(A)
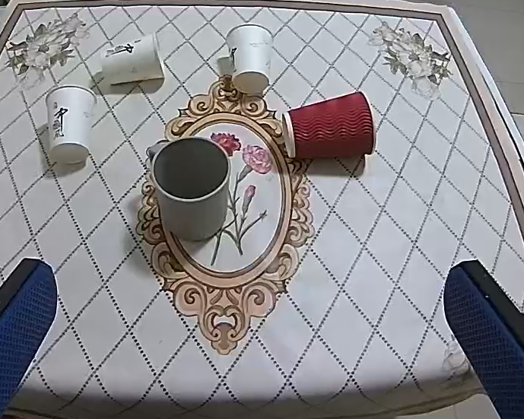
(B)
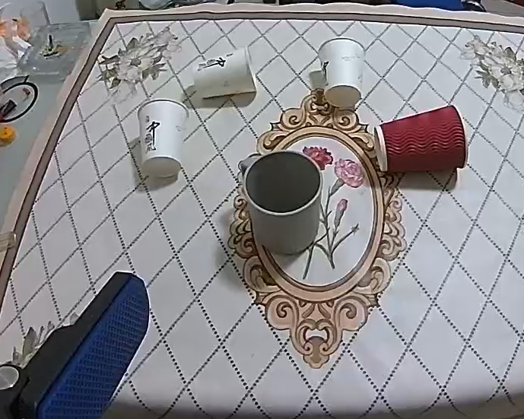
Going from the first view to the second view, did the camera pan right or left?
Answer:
Left
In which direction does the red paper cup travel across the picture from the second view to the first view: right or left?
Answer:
Left
